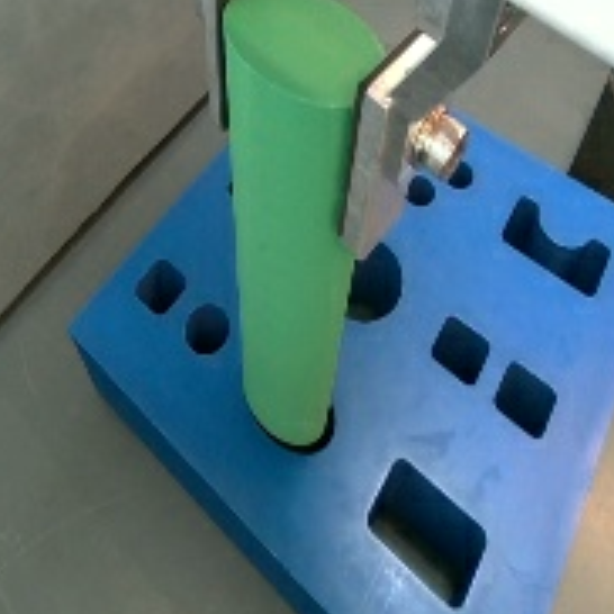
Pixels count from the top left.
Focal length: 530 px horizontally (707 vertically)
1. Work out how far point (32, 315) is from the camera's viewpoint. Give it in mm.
About 321mm.
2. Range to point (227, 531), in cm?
About 25.8cm.
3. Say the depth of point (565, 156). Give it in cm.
About 39.0cm.
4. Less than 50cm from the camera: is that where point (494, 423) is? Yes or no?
Yes.
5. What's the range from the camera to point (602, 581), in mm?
About 268mm.
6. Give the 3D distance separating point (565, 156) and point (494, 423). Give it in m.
About 0.214m.
